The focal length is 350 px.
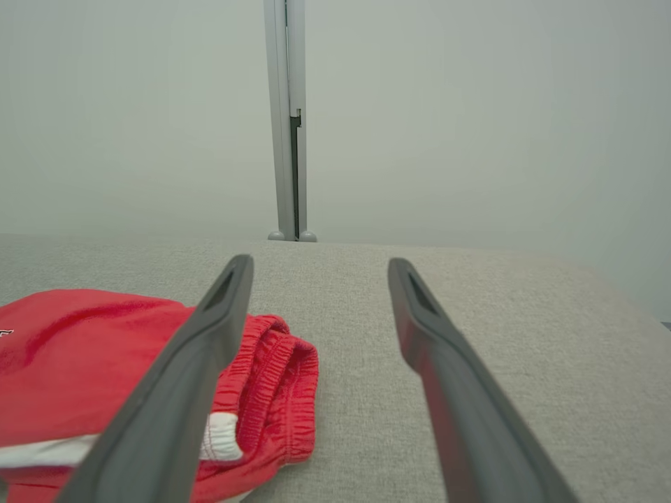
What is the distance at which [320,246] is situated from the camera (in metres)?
0.46

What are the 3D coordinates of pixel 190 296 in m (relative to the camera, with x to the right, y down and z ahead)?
(-0.142, 0.044, 0.329)

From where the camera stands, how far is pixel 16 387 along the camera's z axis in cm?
20.1

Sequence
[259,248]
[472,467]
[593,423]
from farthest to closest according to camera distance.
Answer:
[259,248]
[593,423]
[472,467]

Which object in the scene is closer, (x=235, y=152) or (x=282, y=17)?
(x=282, y=17)

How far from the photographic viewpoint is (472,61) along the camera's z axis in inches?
23.00

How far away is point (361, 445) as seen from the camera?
20.7 centimetres

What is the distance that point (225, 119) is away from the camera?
0.66 metres

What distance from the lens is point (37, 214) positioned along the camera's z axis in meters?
0.79

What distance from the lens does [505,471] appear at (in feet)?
0.18

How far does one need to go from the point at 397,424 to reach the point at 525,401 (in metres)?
0.09

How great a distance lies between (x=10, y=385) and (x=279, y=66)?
1.964 ft

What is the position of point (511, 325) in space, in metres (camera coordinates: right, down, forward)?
(0.159, 0.066, 0.310)

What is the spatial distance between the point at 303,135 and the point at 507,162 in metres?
0.40

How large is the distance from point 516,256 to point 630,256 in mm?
473

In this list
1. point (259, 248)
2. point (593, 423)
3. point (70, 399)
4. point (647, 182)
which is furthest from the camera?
point (647, 182)

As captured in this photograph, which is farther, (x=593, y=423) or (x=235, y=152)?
(x=235, y=152)

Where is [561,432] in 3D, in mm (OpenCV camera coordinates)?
(145, 116, 219)

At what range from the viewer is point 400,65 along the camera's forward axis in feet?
1.96

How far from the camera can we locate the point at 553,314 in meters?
0.33

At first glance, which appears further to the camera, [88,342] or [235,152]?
[235,152]

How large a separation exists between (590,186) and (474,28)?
0.37 meters

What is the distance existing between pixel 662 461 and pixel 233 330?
0.912 feet
